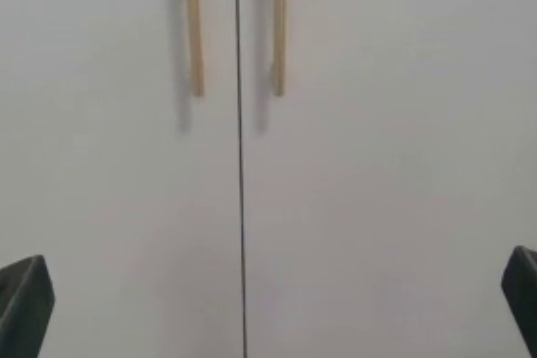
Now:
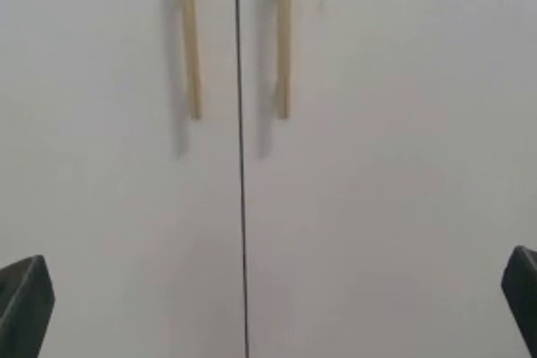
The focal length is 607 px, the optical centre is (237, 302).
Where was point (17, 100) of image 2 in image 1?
[33, 78]
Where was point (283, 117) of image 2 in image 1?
[279, 95]
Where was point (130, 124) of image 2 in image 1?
[137, 102]
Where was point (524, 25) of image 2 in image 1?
[501, 10]
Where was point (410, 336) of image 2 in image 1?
[398, 305]
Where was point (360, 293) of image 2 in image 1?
[351, 263]
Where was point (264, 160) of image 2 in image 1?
[262, 136]
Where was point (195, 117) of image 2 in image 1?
[198, 94]
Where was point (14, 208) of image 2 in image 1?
[28, 181]
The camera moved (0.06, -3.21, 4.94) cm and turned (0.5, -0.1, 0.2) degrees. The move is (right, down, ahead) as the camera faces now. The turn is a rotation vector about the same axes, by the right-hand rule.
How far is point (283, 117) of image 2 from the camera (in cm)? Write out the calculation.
Match in image 1: (279, 95)
Lens distortion: small
Without the rotation = (279, 95) rotated by (-0.5, 0.1, -0.2) degrees = (279, 101)
Parallax in y = 101 - 117 = -16 px
Pixels from centre = 101 - 302 = -201 px
Depth = (focal length * move down - pixels from centre * move ahead) / parallax = (607 * (-3.21) - (-201) * 4.94) / (-16) = (-1948.47 - (-992.94)) / (-16) = -955.53 / (-16) = 59.7 cm
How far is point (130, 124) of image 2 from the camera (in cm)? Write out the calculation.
Match in image 1: (137, 102)
Lens distortion: small
Without the rotation = (137, 102) rotated by (-0.5, 0.1, -0.2) degrees = (138, 108)
Parallax in y = 108 - 124 = -16 px
Pixels from centre = 108 - 302 = -194 px
Depth = (focal length * move down - pixels from centre * move ahead) / parallax = (607 * (-3.21) - (-194) * 4.94) / (-16) = (-1948.47 - (-958.36)) / (-16) = -990.11 / (-16) = 61.9 cm
